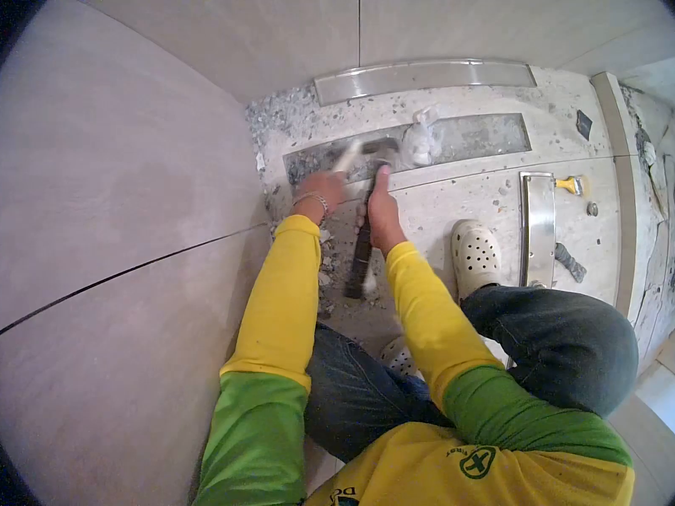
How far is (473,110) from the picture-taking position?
19.16 inches

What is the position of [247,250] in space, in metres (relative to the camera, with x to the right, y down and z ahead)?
(-0.156, -0.004, 0.435)

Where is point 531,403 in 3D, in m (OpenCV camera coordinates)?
(0.184, 0.146, 0.167)

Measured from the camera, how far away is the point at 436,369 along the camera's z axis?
0.993 ft

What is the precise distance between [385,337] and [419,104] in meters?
0.554

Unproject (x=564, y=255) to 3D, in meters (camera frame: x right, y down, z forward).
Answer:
(0.604, 0.005, 0.504)

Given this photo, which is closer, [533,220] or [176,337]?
[176,337]

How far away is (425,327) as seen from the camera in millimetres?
328

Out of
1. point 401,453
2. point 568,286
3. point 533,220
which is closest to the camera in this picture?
point 401,453

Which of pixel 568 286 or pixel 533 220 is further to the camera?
pixel 568 286

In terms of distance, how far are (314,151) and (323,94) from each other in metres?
0.136

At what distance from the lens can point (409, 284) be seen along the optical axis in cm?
37.2

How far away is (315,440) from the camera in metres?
0.273

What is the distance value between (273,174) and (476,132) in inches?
19.60

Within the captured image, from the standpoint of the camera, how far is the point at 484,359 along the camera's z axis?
268 mm

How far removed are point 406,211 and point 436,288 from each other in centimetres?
23.9

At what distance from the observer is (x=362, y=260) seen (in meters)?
0.482

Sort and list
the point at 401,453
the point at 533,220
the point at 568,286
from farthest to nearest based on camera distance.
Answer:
the point at 568,286 > the point at 533,220 > the point at 401,453

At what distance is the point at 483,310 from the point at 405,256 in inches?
6.82

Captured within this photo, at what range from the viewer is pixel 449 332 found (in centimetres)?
31.6

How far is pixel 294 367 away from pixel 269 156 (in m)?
0.450

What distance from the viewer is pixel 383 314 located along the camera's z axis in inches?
23.46
